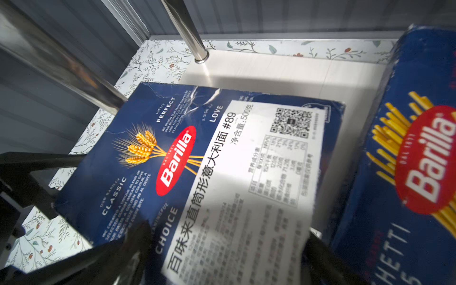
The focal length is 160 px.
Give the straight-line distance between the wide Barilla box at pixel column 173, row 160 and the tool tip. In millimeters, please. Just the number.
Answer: 52
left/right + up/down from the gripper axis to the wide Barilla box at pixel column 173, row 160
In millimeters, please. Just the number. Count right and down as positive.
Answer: [-32, -24]
